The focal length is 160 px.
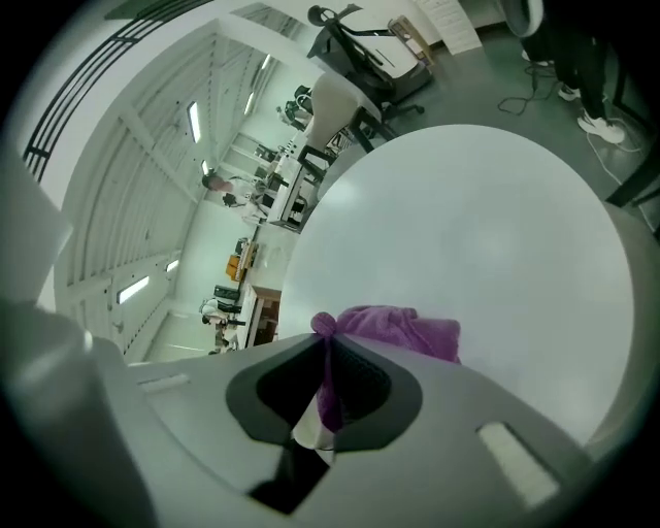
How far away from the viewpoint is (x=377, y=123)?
48.1 cm

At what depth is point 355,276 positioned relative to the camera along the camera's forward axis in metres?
0.223

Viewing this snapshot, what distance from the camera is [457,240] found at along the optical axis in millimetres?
129

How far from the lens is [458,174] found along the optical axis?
13.5cm

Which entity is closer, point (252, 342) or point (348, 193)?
point (348, 193)

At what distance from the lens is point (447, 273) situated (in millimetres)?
131

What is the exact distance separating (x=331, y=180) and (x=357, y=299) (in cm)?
84.2

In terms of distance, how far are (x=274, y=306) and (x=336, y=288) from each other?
5.246 feet

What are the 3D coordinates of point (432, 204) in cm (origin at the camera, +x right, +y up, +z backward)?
(11.9, 6.3, -15.6)

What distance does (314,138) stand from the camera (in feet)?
2.606

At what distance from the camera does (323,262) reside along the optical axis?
0.951 feet

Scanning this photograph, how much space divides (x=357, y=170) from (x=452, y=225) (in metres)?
0.208

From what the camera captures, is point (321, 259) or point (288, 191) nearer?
point (321, 259)

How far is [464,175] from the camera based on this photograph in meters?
0.129

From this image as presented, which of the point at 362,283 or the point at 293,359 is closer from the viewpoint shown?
the point at 293,359

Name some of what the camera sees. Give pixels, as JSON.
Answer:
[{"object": "bunched purple fleece cloth", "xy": [397, 331]}]

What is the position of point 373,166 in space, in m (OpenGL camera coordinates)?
(0.077, 0.161, -0.243)

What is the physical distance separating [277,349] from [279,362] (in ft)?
0.042
